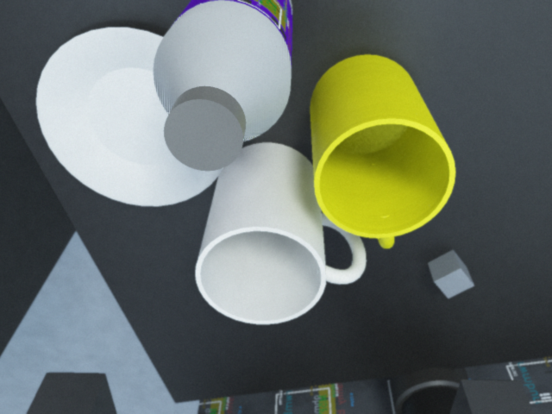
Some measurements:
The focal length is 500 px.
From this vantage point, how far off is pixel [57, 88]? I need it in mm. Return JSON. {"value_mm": 367}
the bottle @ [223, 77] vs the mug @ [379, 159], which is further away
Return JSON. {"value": "mug"}
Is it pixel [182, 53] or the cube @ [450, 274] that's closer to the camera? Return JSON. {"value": "pixel [182, 53]"}
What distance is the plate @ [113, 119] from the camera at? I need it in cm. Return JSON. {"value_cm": 39.0}
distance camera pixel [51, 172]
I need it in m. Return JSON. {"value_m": 0.424}
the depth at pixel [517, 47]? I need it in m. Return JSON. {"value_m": 0.351}
